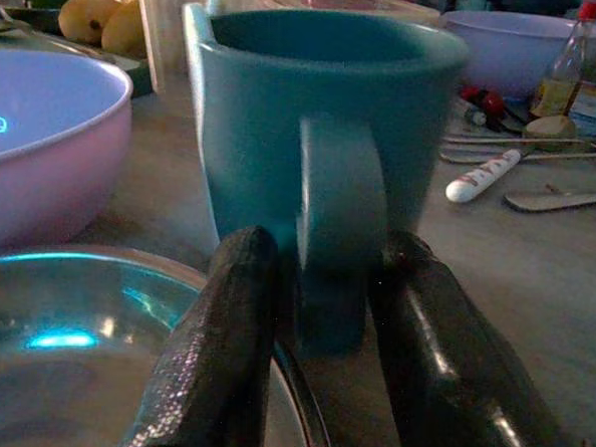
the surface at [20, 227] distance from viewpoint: 0.14 metres
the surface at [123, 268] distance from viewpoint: 0.12 metres
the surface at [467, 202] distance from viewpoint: 0.22 metres
